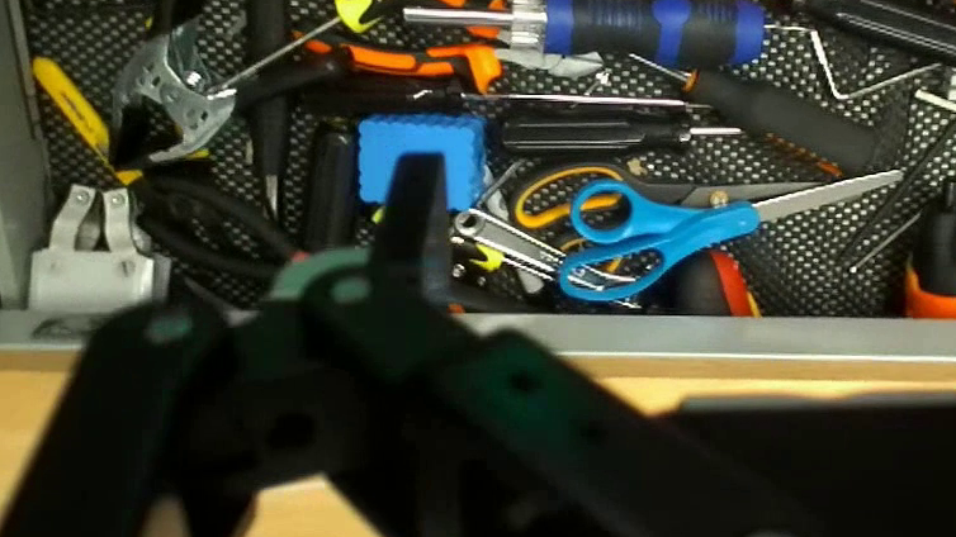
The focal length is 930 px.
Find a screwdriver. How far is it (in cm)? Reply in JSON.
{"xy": [695, 27], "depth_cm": 49.3}
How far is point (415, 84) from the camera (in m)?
0.520
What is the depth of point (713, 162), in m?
0.551
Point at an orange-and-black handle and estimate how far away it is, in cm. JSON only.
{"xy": [942, 293], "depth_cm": 54.5}
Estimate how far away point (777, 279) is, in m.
0.573
